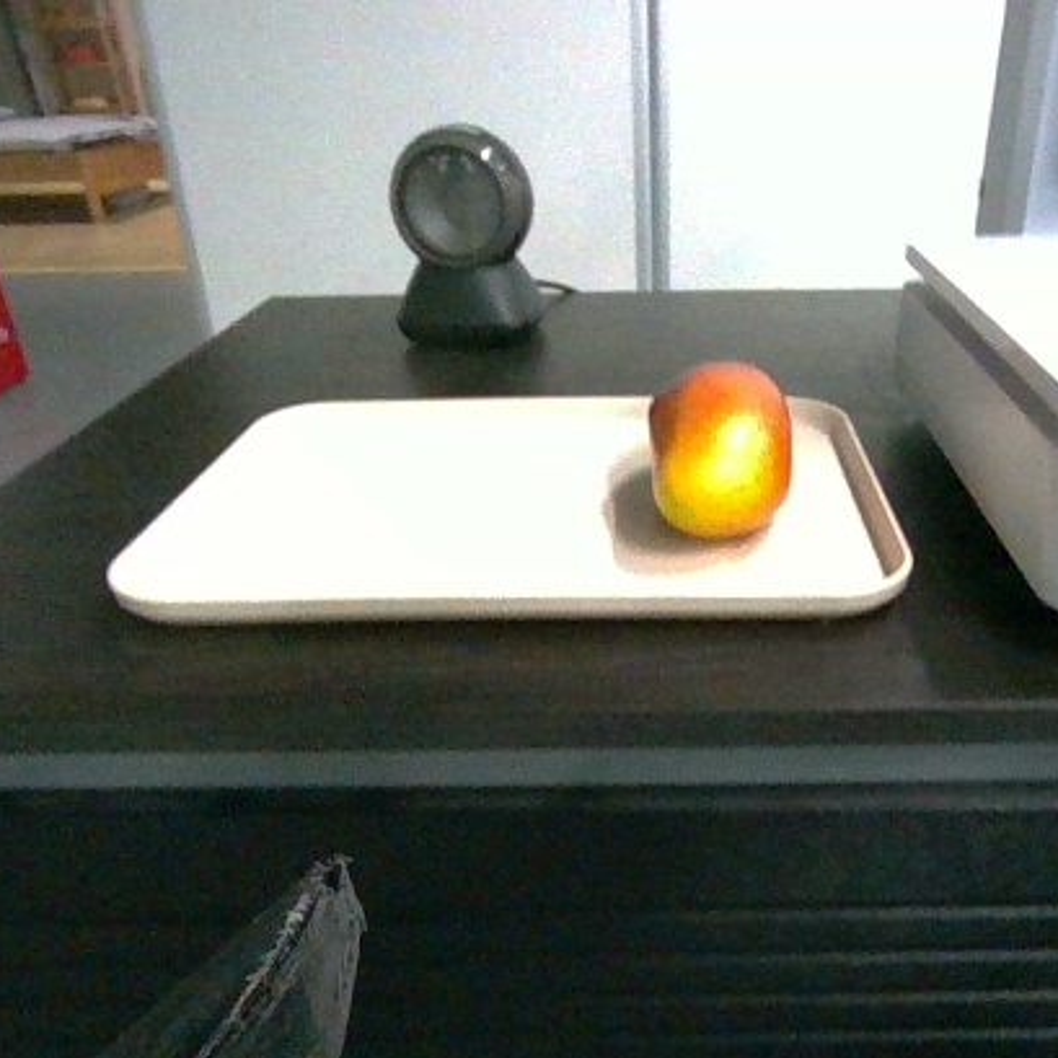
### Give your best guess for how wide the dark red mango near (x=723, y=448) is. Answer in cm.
5.7cm, roughly.

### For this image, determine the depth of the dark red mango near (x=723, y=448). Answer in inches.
The dark red mango near (x=723, y=448) sits about 15.8in away.

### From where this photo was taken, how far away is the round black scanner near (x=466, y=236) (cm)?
The depth is 68.1cm.

